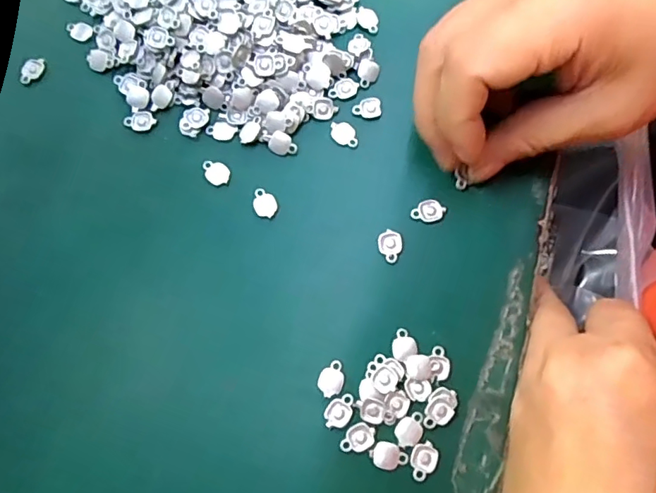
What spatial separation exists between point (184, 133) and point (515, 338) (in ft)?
0.553

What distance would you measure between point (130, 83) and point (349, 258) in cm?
13.1

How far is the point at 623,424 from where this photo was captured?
16.7 centimetres

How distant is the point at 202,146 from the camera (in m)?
0.238

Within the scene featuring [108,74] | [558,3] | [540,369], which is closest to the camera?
[558,3]

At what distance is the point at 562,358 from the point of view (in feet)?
0.622

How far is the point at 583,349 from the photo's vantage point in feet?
0.619

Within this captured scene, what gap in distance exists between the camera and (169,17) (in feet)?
0.789

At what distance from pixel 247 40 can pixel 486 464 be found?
0.202m

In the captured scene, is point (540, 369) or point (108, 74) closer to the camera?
point (540, 369)

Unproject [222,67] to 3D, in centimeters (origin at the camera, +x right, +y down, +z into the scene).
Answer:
(-4.7, -8.0, 23.6)

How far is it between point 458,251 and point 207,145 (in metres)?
0.121

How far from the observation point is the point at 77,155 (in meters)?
0.239

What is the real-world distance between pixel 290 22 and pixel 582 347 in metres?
0.184

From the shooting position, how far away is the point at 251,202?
0.230 meters

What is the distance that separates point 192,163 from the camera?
0.776 feet

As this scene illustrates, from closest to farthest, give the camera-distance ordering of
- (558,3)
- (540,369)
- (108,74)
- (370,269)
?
(558,3)
(540,369)
(370,269)
(108,74)

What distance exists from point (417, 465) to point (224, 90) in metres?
0.179

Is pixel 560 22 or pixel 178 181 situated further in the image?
pixel 178 181

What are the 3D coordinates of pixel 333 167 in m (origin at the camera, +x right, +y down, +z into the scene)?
(0.002, -0.035, 0.234)

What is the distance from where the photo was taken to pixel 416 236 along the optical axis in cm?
22.4

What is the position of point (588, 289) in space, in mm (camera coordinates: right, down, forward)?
(139, 23, 280)

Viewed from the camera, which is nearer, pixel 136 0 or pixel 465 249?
pixel 465 249
